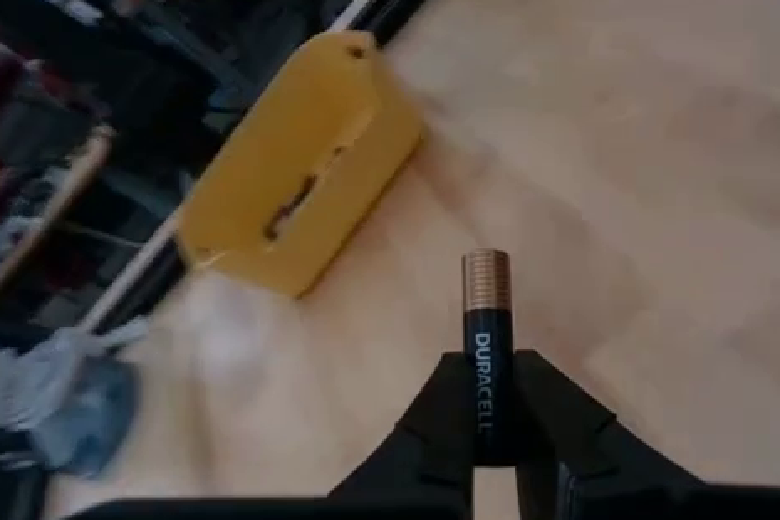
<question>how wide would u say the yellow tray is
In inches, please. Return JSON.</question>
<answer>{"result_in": 7.3}</answer>
